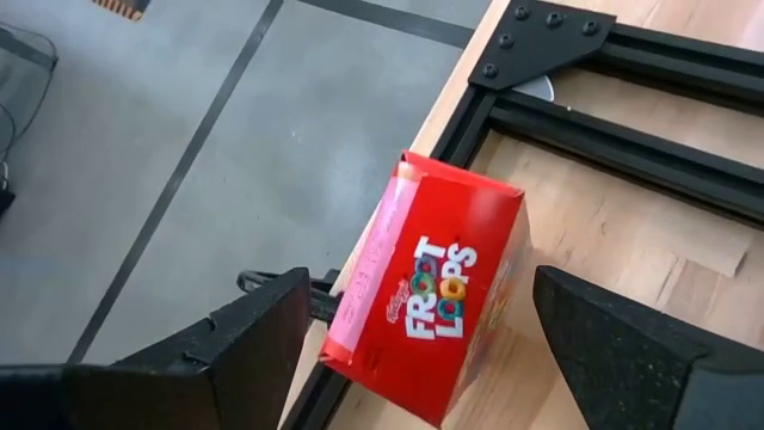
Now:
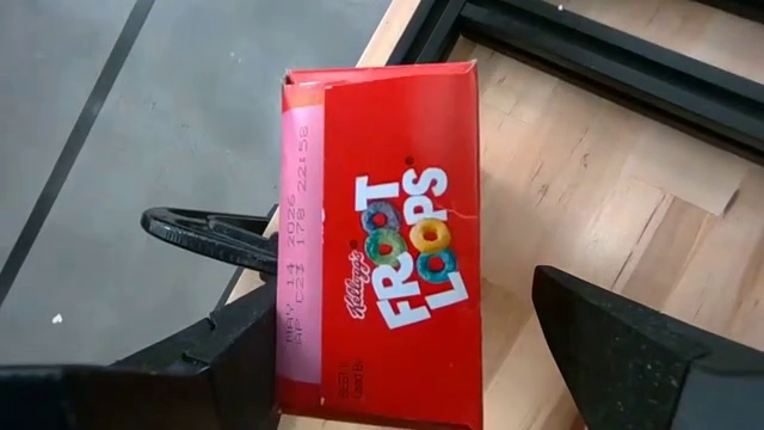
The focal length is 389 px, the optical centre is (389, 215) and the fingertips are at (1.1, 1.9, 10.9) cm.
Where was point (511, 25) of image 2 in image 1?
[531, 123]
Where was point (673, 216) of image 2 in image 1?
[688, 278]
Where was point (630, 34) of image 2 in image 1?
[634, 128]
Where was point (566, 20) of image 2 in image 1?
[577, 119]
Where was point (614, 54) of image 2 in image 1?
[622, 145]
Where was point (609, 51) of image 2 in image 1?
[614, 141]
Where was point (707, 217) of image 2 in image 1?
[719, 280]
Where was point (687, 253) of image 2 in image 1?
[704, 311]
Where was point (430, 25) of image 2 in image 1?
[465, 124]
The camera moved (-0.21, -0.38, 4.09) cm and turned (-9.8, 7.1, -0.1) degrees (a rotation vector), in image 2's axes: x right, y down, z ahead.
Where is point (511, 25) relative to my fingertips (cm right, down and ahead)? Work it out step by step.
Match in image 1: (531, 123)
Lens distortion: small
Corrected for the turn = (531, 123) rotated by (9.8, -7.1, 0.1) degrees = (485, 54)
Shift in y = 54 - 25 = 29 px
Pixels from centre = 54 - 215 = -161 px
Depth = (focal length * move down - pixels from centre * move ahead) / shift = (389 * (-0.38) - (-161) * 4.09) / 29 = (-147.82 - (-658.49)) / 29 = 510.67 / 29 = 17.6 cm
Right of the camera = (x - centre x) * depth / focal length = (511 - 389) * 17.6 / 389 = 5.5 cm
Down from the camera = (y - centre y) * depth / focal length = (25 - 215) * 17.6 / 389 = -8.6 cm
Offset = (right, down, depth) - fingertips = (5.5, -8.6, 17.6) - (1.1, 1.9, 10.9) = (4.4, -10.5, 6.7) cm
Would the fingertips close on that exact spot? no
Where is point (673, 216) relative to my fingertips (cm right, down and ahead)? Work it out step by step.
Match in image 1: (688, 278)
Lens distortion: small
Corrected for the turn = (688, 278) rotated by (9.8, -7.1, 0.1) degrees = (615, 209)
Shift in x = 615 - 673 = -58 px
Pixels from centre = 615 - 389 = 226 px
Depth = (focal length * move right - pixels from centre * move ahead) / shift = (389 * (-0.21) - 226 * 4.09) / (-58) = (-81.69 - 924.34) / (-58) = -1006.03 / (-58) = 17.3 cm
Right of the camera ≈ 12.8 cm
Down from the camera ≈ 0.0 cm
Offset = (right, down, depth) - fingertips = (12.8, 0.0, 17.3) - (1.1, 1.9, 10.9) = (11.7, -1.9, 6.4) cm
Would the fingertips close on that exact spot? no
